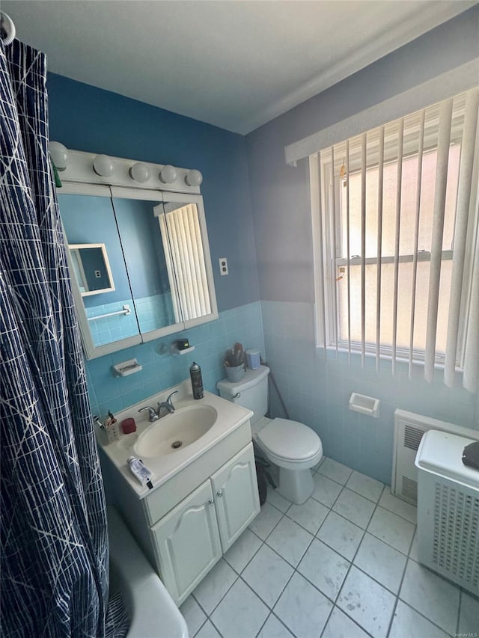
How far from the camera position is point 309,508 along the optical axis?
1586mm

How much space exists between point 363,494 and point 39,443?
1857 millimetres

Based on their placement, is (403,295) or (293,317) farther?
(293,317)

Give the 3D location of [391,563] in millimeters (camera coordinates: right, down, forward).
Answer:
(762, 1230, 1255)

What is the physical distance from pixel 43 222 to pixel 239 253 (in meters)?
1.29

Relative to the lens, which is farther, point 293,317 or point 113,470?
point 293,317

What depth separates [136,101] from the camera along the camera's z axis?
1.27 meters

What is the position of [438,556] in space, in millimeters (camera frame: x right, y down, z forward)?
(934, 1119, 1174)

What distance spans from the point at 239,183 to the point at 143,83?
766 mm

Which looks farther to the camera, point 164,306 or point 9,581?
point 164,306

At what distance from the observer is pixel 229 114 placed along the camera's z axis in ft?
4.91

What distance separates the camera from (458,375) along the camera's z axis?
1.24m

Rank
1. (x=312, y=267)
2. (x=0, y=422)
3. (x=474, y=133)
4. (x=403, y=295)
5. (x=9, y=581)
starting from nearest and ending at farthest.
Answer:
(x=0, y=422)
(x=9, y=581)
(x=474, y=133)
(x=403, y=295)
(x=312, y=267)

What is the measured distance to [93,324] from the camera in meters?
1.18

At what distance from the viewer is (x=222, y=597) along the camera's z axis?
47.3 inches

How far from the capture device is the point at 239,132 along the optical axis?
172 centimetres

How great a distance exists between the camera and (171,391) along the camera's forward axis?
4.91 ft

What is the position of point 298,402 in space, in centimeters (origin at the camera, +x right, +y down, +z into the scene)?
(46, 66, 197)

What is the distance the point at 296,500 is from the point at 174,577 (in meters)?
0.84

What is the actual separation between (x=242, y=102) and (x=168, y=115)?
419mm

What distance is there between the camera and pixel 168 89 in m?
1.23

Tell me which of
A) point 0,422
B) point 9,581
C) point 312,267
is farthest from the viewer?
point 312,267

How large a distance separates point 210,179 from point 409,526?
2371mm
